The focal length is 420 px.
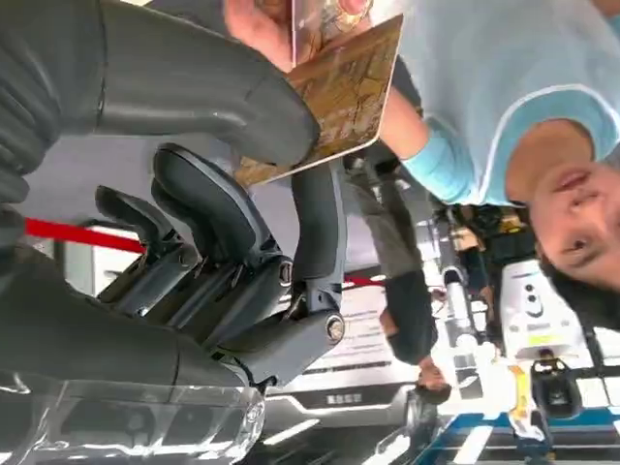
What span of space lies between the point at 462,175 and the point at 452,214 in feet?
3.45

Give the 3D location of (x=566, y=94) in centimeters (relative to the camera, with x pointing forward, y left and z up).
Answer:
(63.6, -39.2, 21.1)

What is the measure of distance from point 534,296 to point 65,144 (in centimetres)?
223.4

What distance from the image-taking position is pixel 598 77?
0.63m

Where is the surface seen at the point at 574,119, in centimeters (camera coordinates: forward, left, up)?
(63.9, -40.7, 17.4)

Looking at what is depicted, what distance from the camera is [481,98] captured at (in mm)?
703

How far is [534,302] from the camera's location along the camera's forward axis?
56.33 inches

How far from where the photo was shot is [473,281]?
1659 millimetres

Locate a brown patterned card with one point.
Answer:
[339, 87]

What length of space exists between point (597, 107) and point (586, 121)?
0.03m

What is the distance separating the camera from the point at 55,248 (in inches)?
127.42

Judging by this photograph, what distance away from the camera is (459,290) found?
5.482ft

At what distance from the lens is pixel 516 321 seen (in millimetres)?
1451

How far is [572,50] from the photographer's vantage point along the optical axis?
0.64m
